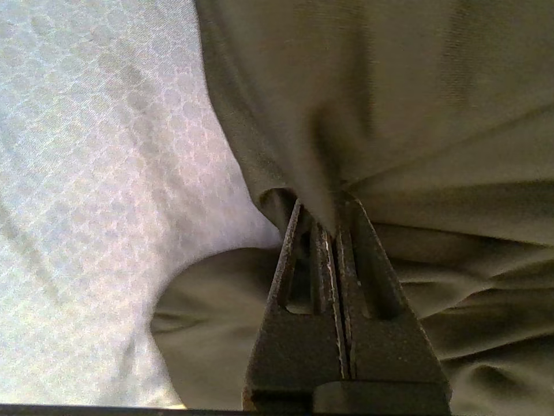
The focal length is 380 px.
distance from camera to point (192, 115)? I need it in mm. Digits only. 151
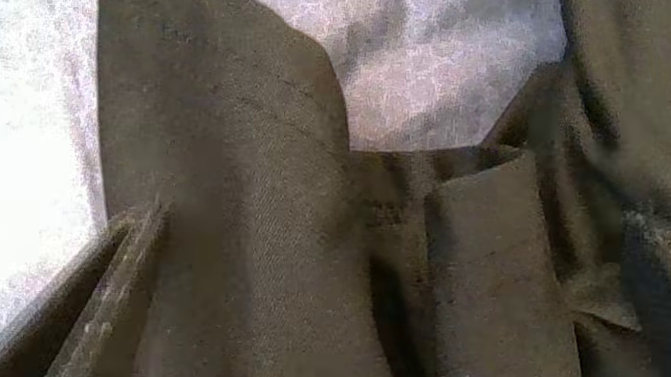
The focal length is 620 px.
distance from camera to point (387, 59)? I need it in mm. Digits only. 181
